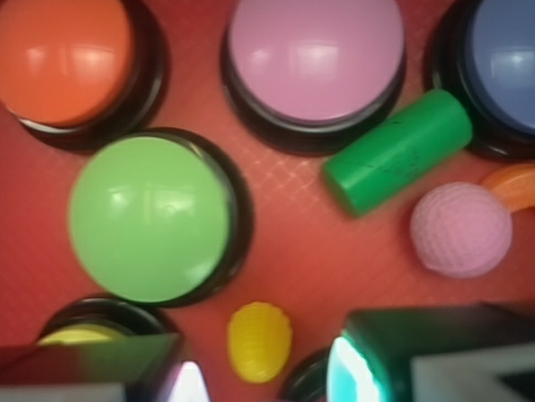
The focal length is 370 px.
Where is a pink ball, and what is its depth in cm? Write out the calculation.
Pixel: (461, 224)
Edges: (410, 230), (511, 230)
Span in the image = 511 - 410 = 101 px
Actual span ≈ 4.1 cm
Distance = focal length * actual span / span in the image = 370 * 4.1 / 101 = 15.0 cm
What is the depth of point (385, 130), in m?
0.153
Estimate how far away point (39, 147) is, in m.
0.191
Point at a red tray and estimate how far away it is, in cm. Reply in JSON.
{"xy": [8, 271], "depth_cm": 19.9}
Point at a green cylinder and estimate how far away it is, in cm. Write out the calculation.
Pixel: (432, 128)
Edges: (380, 125), (417, 178)
Span in the image = sqrt((417 - 380)^2 + (178 - 125)^2) = 65 px
Actual span ≈ 2.8 cm
Distance = focal length * actual span / span in the image = 370 * 2.8 / 65 = 15.9 cm
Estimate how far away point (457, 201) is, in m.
0.149
